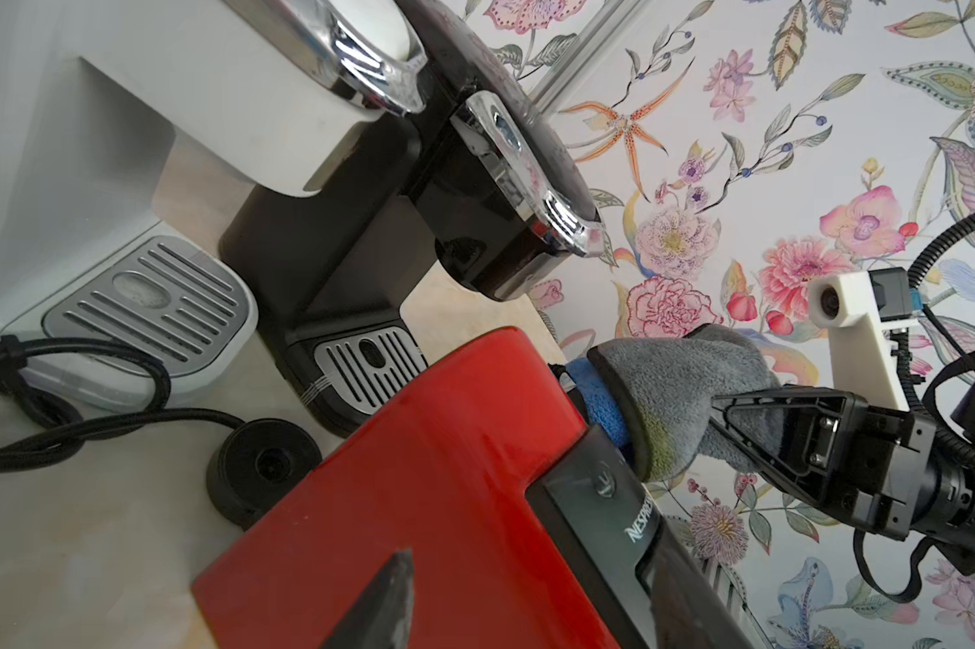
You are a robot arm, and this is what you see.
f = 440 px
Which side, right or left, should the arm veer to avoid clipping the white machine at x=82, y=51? right
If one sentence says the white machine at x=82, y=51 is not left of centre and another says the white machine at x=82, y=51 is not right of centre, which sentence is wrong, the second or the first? the first
